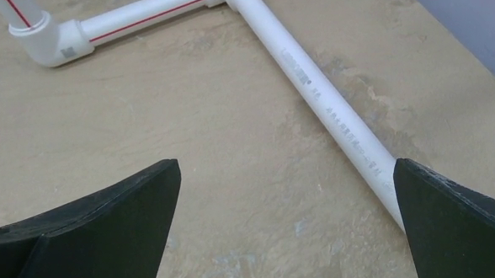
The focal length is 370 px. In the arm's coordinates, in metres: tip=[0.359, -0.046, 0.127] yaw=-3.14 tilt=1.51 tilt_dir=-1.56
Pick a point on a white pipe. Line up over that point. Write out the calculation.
White pipe: pixel (322, 102)
Where the gripper would land: (297, 259)
Error right in the image ≈ 0.022 m
Error up in the image ≈ 0.104 m
Image right, in the arm's axes = (cos(yaw), sin(yaw)) = (cos(-3.14), sin(-3.14)) = (-1.000, -0.002)
Image up, in the arm's axes = (-sin(yaw), cos(yaw)) = (0.002, -1.000)
Move = error right × image right + error up × image up = 0.022 × (-1.000, -0.002) + 0.104 × (0.002, -1.000) = (-0.022, -0.104) m
New position = tip + move = (0.359, -0.046) + (-0.022, -0.104) = (0.337, -0.150) m
Length of the move = √((-0.022)² + (-0.104)²) = 0.106 m
Already lined up (within 0.02 m)? 0.106 ≥ 0.02, so no
